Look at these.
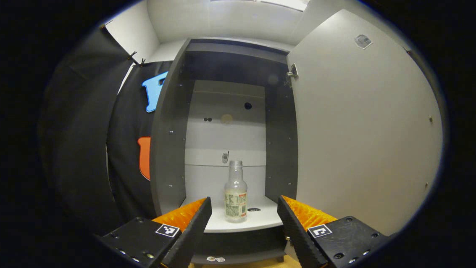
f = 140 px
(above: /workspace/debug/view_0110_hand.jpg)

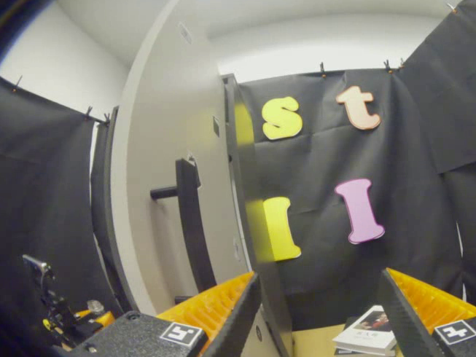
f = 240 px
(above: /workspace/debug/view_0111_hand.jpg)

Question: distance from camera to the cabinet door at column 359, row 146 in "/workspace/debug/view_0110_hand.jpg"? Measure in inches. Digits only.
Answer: 5.7

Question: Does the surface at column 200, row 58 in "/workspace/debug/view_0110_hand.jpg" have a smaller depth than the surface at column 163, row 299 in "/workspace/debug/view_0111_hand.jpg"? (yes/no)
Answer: no

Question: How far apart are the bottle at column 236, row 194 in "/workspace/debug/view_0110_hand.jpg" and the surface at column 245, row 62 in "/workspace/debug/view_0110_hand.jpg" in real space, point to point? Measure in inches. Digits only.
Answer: 17.9

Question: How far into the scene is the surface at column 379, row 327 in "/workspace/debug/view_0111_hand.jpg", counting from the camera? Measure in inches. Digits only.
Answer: 15.7

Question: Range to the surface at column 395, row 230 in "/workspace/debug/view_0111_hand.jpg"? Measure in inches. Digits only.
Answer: 28.2

